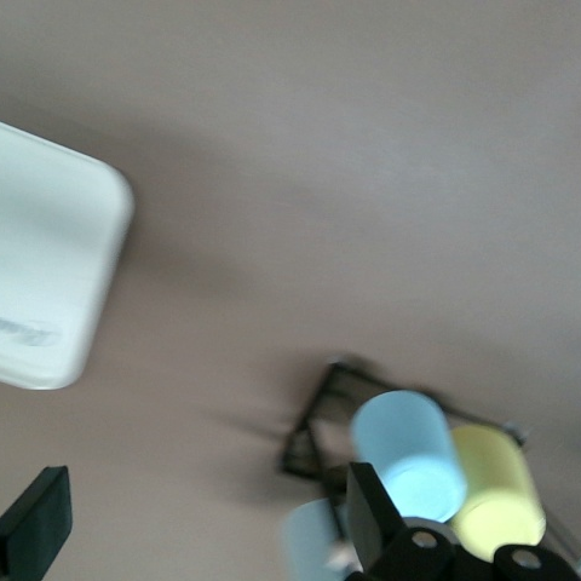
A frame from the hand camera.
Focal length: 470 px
<question>Which side of the fingers is the yellow cup at pixel <501, 513> on, and how far over?</question>
<answer>For the fingers to line up with the yellow cup at pixel <501, 513>, the hand should shift 20.0 centimeters right.</answer>
<question>Based on the wrist camera, what up or down move of the end effector aligns it with the yellow cup at pixel <501, 513>?</question>
<answer>Aligning the fingers with the yellow cup at pixel <501, 513>, as seen in the wrist camera, takes a vertical move of 11.1 centimeters down.</answer>
<question>From the fingertips, how far forward (along the gripper axis) is the light blue cup at pixel <400, 430>?</question>
<answer>Ignoring sideways offset, the light blue cup at pixel <400, 430> is ahead of the fingertips along the gripper's pointing direction by 17.8 centimeters.</answer>
<question>Along the tool's pointing axis, how far past the tip is the yellow cup at pixel <501, 513>?</question>
<answer>Only counting the approach direction, the yellow cup at pixel <501, 513> is forward of the fingertip plane by 16.5 centimeters.</answer>
<question>How far do I shift left or right to line up with the light blue cup at pixel <400, 430>?</question>
<answer>The lateral shift required before the jaws line up with the light blue cup at pixel <400, 430> is 12.8 centimeters right.</answer>
